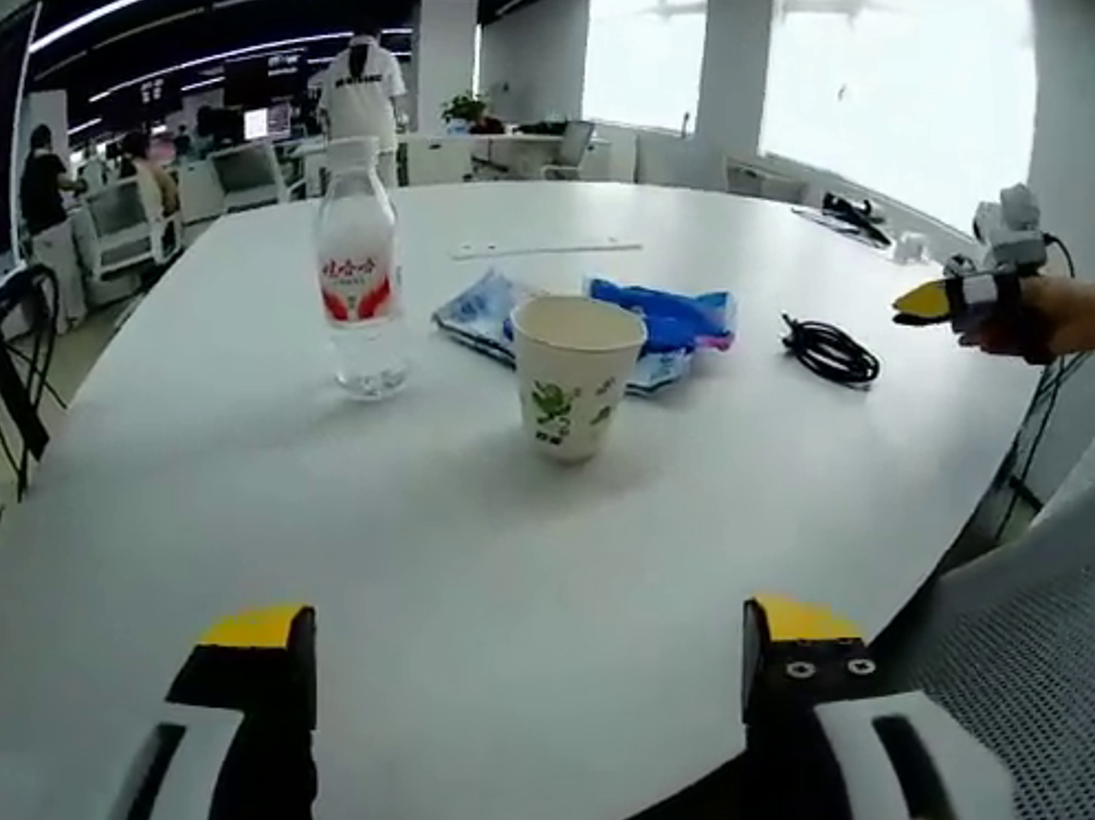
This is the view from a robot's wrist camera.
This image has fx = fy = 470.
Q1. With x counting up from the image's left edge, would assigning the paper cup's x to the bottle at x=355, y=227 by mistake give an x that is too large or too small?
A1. Too large.

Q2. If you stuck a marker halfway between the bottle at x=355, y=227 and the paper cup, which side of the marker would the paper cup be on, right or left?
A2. Right.

